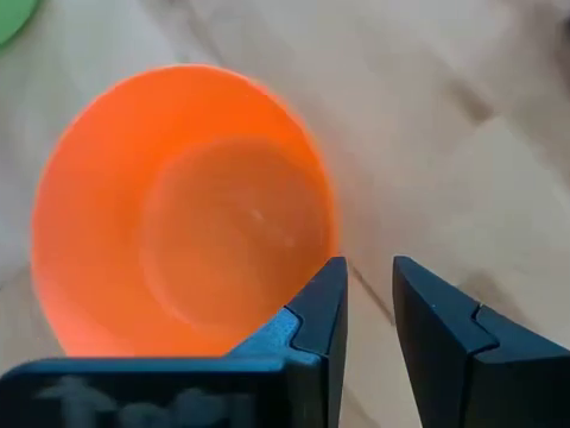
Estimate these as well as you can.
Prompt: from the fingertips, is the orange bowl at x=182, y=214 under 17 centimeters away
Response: Yes

